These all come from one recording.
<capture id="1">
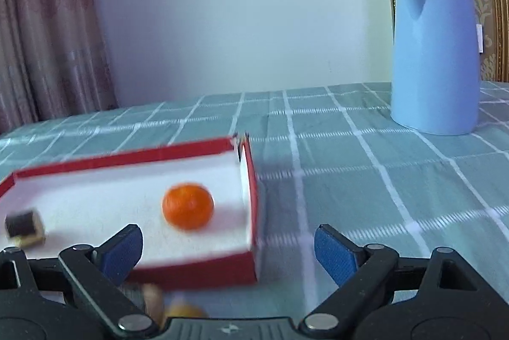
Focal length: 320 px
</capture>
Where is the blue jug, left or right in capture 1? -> Right
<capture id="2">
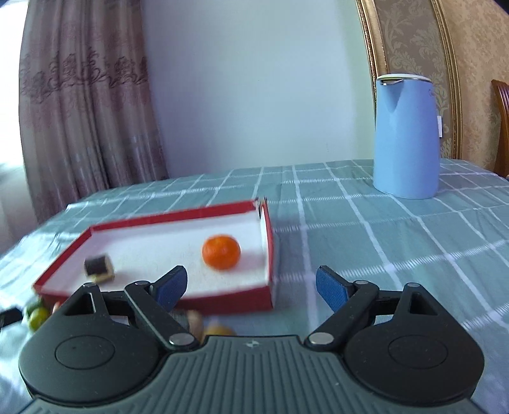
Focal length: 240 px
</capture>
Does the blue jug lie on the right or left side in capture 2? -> Right
